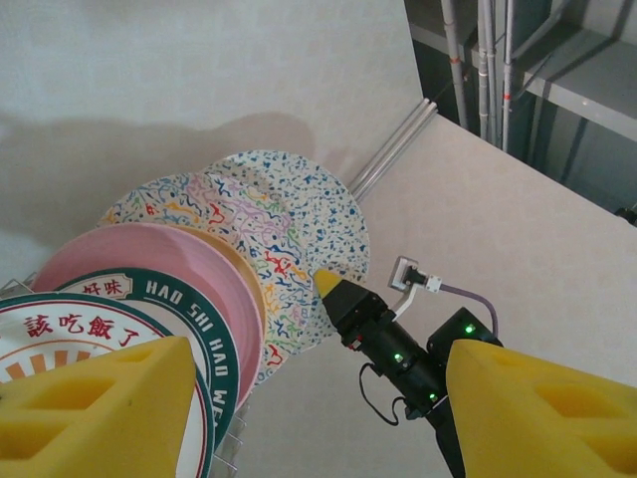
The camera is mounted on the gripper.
Prompt: Depth to the spot at column 576, row 29, please. Use centimeters.
Response: 278.2cm

Prompt: What distance separates the spot at column 302, row 399 from the camera in centimeters?
Response: 82.3cm

Prompt: Less than 500cm between the lens and the spot at column 493, row 86?
Response: yes

Prompt: Which is farther away in this picture, the spot at column 128, row 408 or the spot at column 437, row 18?
Response: the spot at column 437, row 18

Prompt: please estimate depth for the spot at column 72, row 34
Use centimeters.
Response: 36.4cm

Prompt: Does the spot at column 439, row 213 lie beyond 150cm of the camera?
Response: no

